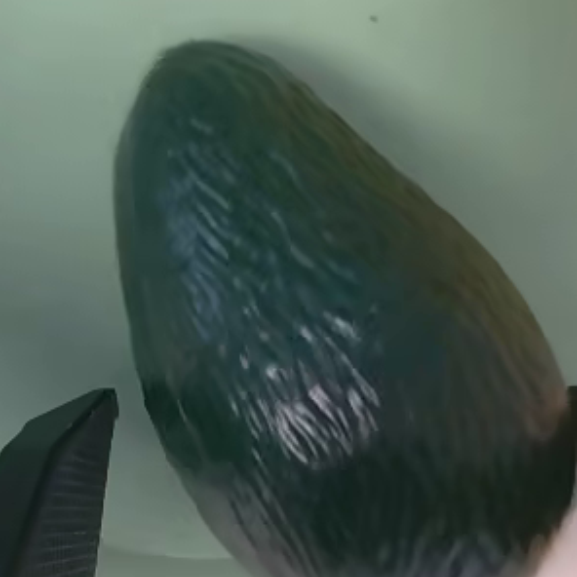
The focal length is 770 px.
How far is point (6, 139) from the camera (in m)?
0.133
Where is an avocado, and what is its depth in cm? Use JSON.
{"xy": [353, 383], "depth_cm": 9.5}
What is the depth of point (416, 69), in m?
0.139
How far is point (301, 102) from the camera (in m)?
0.109
